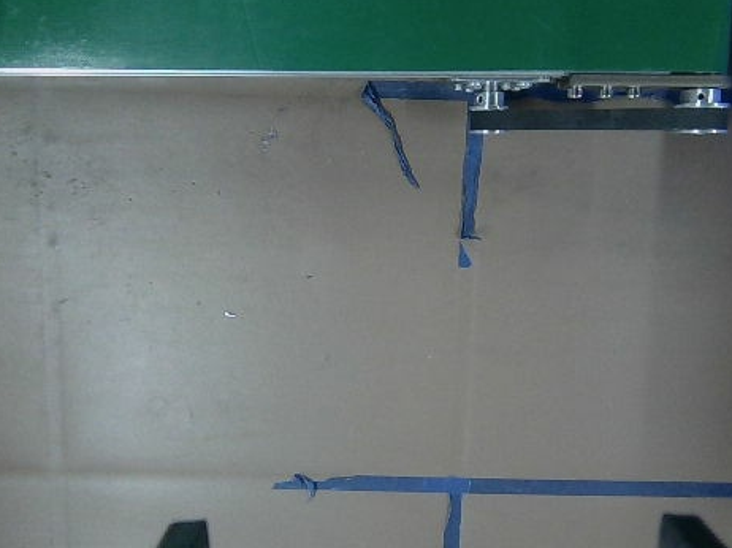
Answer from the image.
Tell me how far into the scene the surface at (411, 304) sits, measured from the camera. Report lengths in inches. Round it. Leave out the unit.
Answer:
17
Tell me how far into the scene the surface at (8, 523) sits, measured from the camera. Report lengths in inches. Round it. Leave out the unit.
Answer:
18
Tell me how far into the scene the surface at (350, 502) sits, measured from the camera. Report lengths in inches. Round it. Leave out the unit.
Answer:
18
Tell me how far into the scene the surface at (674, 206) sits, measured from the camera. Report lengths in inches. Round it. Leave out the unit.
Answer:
17
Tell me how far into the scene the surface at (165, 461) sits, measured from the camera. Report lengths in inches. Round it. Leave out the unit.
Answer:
18
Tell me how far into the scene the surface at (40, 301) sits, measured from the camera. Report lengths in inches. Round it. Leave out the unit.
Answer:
17
